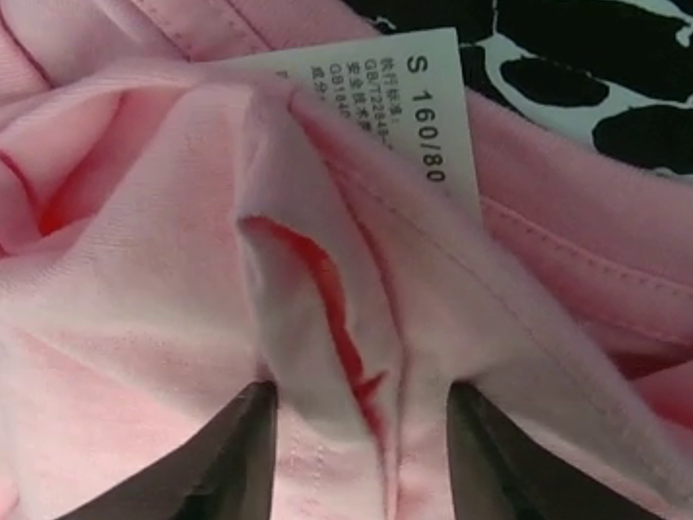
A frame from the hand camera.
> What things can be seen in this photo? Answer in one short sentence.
A pink garment with a printed size label, two dark gripper fingertips, and a black and white patterned surface.
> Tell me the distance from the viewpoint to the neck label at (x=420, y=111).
111 mm
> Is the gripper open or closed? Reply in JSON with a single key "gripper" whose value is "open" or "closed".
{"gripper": "open"}
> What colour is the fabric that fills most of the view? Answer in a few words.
Light pink
